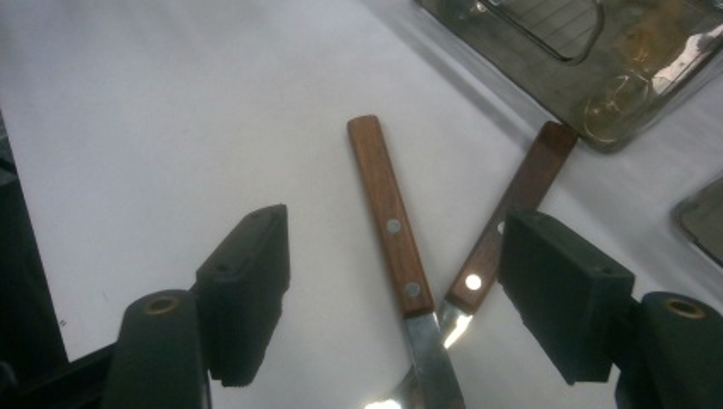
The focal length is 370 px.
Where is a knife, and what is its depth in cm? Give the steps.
Position in the image: (432, 370)
Edge pixels: (389, 269), (420, 259)
Apparent size = √((420 - 389)² + (269 - 259)²) = 33 px
Actual size ≈ 1.3 cm
Depth = focal length × actual size / apparent size = 370 × 1.3 / 33 = 14.6 cm
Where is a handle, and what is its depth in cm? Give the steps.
Position in the image: (362, 126)
Edge pixels: (360, 118), (419, 314)
Apparent size = √((419 - 360)² + (314 - 118)²) = 205 px
Actual size ≈ 9.3 cm
Depth = focal length × actual size / apparent size = 370 × 9.3 / 205 = 16.8 cm
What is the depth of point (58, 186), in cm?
19.6
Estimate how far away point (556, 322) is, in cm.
7.7
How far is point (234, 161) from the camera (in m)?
0.191
